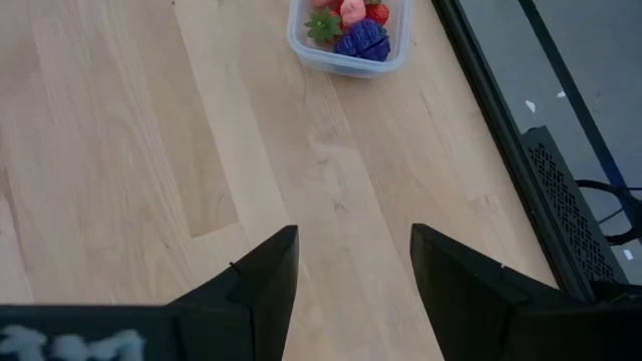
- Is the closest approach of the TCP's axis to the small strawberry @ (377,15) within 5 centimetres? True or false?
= false
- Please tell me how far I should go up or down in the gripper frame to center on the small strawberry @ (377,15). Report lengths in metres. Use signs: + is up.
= 0.104
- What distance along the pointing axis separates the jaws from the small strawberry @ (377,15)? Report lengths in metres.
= 0.307
